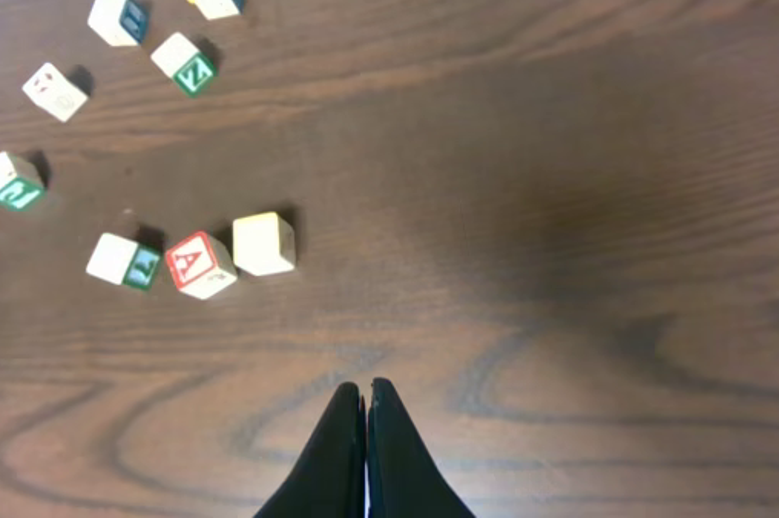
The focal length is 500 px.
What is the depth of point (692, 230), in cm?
28.0
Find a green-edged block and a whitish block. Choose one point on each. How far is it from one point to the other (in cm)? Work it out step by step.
Green-edged block: pixel (143, 265), depth ~ 34.3 cm
Whitish block: pixel (198, 258), depth ~ 31.7 cm
Difference across the image ~ 4.7 cm
Depth difference = 34.3 - 31.7 = 2.6 cm
Distance = sqrt(difference across the image**2 + depth difference**2) = sqrt(4.7**2 + 2.6**2) = 5.4 cm
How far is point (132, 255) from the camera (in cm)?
33.2
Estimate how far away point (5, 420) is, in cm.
35.1
